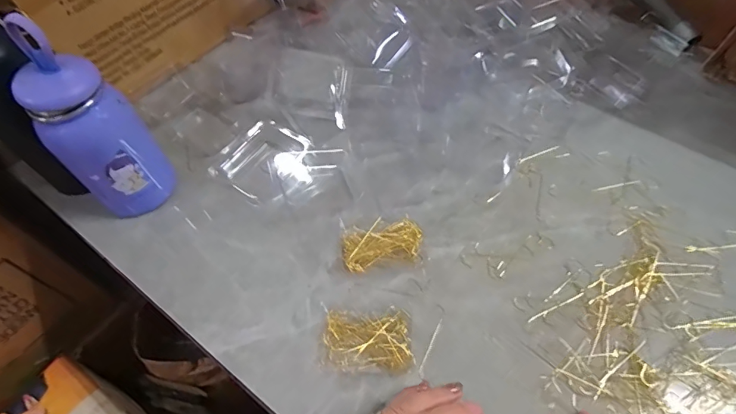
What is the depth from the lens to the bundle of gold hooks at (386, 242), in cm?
40.3
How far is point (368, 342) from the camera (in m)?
0.35
